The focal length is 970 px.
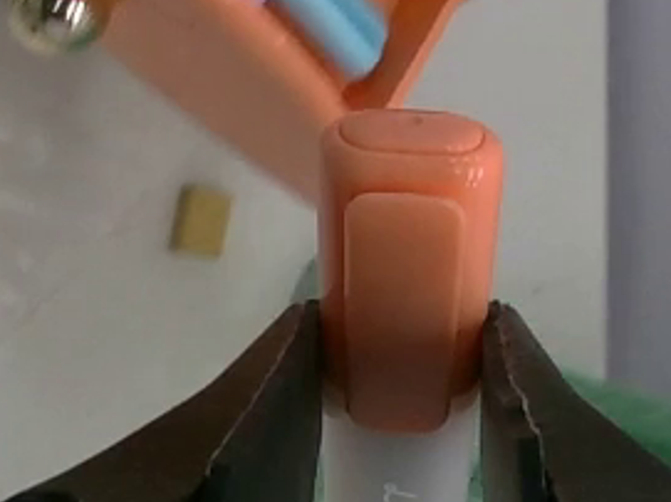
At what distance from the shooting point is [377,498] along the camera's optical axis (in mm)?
154

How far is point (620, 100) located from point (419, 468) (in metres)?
0.545

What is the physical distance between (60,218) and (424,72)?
234 millimetres

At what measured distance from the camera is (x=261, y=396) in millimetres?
104

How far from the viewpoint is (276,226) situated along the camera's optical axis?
1.708 ft

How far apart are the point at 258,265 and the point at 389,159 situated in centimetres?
40.4

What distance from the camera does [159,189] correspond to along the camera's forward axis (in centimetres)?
47.8

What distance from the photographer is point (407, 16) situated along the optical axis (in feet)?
1.054

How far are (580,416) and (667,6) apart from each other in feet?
1.873

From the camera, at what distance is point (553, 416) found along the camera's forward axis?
0.317 ft

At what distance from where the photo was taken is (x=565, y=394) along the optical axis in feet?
0.339

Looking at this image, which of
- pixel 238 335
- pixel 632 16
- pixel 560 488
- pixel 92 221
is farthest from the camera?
pixel 632 16

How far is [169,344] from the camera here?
1.607 ft

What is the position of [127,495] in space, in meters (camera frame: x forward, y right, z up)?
(0.079, -0.016, -0.019)

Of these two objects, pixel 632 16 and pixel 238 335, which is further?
pixel 632 16

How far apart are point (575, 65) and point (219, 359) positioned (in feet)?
1.064

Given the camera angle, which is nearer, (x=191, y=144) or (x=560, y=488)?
(x=560, y=488)

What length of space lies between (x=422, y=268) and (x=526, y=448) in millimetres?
37

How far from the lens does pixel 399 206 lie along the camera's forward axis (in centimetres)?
11.6

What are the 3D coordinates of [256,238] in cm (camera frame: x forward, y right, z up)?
(51.4, -4.0, 0.7)

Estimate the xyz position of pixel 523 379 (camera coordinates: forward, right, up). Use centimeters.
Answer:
(10.8, 2.1, -1.4)

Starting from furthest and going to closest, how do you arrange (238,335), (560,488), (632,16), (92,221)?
(632,16), (238,335), (92,221), (560,488)
